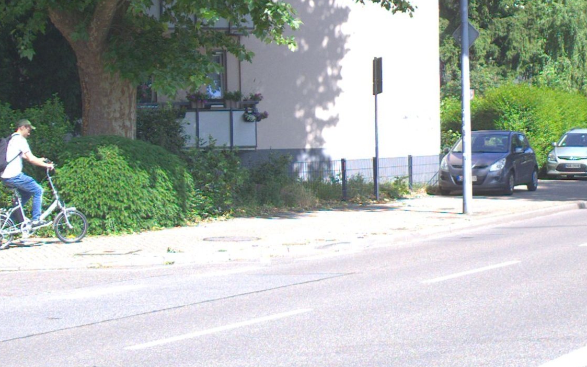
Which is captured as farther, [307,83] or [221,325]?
[307,83]

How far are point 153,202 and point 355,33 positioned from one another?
17.3 metres

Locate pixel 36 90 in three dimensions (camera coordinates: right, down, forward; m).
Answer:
(-4.94, -1.78, 34.39)

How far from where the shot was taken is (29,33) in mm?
33627

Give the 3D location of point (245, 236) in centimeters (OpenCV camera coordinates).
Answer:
(-71, 76, 2636)

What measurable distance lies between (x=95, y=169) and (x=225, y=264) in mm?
5032

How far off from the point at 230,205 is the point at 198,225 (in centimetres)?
222

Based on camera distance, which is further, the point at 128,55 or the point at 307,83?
the point at 307,83

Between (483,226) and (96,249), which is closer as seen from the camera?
(96,249)

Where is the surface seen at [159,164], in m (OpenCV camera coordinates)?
(-2.06, -0.29, 27.60)

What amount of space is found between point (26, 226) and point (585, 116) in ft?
115

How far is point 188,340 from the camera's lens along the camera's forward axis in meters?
13.5

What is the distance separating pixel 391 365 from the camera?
451 inches

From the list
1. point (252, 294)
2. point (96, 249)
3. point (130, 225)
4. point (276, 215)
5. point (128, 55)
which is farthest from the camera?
point (276, 215)

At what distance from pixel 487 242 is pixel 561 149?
2929cm

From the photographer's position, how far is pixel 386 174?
144 feet

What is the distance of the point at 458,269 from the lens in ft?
65.4

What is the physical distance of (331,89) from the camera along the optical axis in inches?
1717

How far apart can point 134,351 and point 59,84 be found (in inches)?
838

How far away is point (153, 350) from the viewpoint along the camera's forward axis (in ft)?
42.2

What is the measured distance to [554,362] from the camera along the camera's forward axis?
11.4 metres

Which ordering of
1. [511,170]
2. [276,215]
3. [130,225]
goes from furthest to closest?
[511,170]
[276,215]
[130,225]

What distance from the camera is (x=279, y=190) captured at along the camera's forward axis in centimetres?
3399
